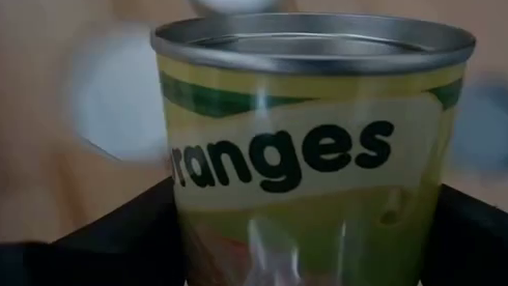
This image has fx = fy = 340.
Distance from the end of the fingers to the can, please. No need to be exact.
0.06 m
